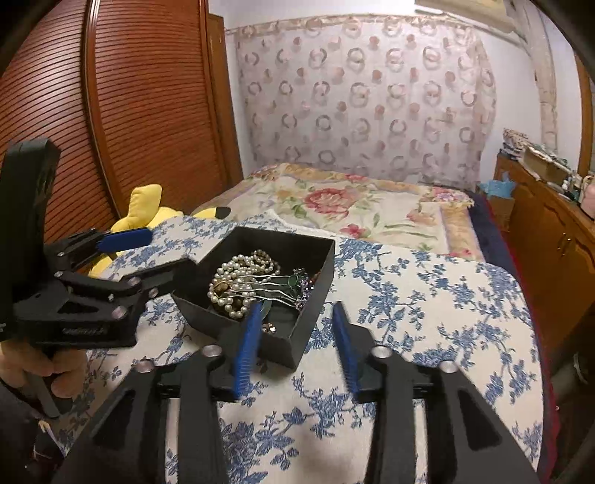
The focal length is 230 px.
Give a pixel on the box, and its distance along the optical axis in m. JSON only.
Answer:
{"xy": [298, 339], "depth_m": 0.171}

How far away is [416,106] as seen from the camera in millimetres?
1402

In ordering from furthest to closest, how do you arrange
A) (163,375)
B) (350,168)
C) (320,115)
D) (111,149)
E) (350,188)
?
(350,168) → (320,115) → (350,188) → (111,149) → (163,375)

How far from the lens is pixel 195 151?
104.9cm

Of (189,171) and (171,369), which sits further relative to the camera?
(189,171)

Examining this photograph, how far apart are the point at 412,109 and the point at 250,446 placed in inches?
82.43

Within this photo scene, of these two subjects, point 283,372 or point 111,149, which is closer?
point 283,372

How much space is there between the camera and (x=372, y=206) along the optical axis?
40.29 inches

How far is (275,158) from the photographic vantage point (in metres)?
2.149

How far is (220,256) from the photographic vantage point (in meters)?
0.262

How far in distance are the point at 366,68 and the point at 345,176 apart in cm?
107.0

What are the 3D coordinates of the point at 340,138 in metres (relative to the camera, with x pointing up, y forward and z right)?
(0.992, 1.822, 0.393)

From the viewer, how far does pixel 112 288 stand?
3.51 inches

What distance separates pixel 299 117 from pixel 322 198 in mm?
1176

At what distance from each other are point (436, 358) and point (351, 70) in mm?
2041

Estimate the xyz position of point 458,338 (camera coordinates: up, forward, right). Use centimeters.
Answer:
(-9.2, 18.4, 17.1)

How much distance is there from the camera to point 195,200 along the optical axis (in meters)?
1.129

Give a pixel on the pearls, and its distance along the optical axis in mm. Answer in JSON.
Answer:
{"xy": [234, 277], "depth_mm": 245}

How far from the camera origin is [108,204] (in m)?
0.675

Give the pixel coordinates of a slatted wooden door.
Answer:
[112,112]
